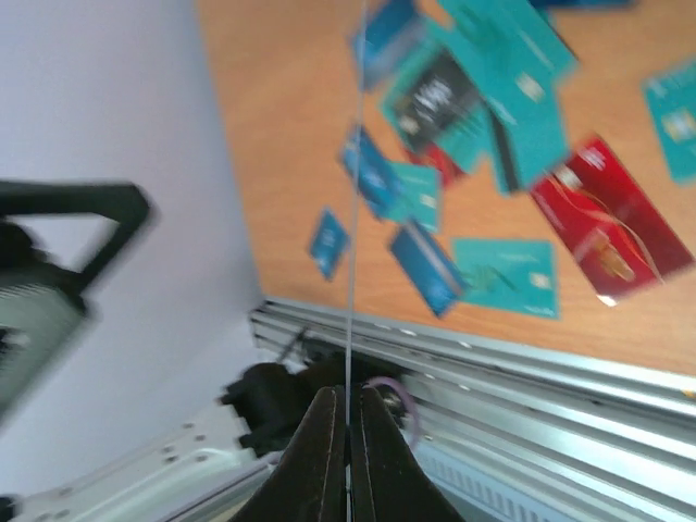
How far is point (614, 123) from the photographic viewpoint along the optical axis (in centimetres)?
22.6

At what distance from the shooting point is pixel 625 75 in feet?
0.709

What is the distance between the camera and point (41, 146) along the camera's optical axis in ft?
1.966

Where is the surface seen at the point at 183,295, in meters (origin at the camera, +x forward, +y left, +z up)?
(0.712, 0.270, -0.062)

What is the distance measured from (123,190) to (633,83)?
243 millimetres

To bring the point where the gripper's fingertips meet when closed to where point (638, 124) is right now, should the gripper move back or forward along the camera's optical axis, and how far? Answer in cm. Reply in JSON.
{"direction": "forward", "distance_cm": 12.2}

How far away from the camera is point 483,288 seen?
328mm

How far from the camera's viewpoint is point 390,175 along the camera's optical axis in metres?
0.380

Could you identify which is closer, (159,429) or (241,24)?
(241,24)

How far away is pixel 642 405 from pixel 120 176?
0.695 m

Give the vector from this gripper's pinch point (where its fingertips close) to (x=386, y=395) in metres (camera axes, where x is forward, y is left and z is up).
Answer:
(0.339, -0.042, -0.106)

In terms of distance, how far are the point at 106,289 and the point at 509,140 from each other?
24.07 inches

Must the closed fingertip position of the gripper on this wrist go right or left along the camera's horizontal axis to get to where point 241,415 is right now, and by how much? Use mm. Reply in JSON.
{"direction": "left", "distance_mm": 104}

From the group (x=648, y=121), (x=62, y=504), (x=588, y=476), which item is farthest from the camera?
(x=62, y=504)

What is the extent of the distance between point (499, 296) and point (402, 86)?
18.1 centimetres

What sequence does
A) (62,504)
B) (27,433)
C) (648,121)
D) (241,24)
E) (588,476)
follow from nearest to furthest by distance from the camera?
1. (648,121)
2. (588,476)
3. (62,504)
4. (241,24)
5. (27,433)

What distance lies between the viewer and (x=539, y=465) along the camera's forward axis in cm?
32.1

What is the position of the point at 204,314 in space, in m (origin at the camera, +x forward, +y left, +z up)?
(0.733, 0.240, -0.098)

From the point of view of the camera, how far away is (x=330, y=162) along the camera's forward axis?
453 mm

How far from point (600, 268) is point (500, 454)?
0.610ft

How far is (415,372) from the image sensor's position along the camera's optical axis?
1.401 feet

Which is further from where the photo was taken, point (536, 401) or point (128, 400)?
point (128, 400)

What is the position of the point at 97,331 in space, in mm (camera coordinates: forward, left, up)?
(641, 374, -111)

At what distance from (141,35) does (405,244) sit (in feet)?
1.904

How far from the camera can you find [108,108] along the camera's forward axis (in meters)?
0.645

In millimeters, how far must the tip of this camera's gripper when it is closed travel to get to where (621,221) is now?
214

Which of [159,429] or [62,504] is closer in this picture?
[62,504]
